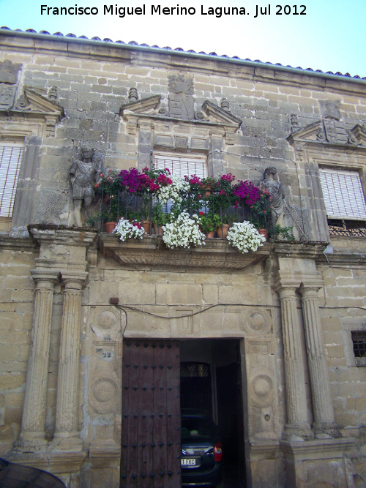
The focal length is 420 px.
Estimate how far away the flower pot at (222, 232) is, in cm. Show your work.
Edge pixels: (222, 223), (222, 238)
True size: about 24.9 cm
Size in pixels = 238 - 223 = 15 px
Distance from the camera = focal length * true size / size in pixels = 420 * 24.9 / 15 = 697.2 cm
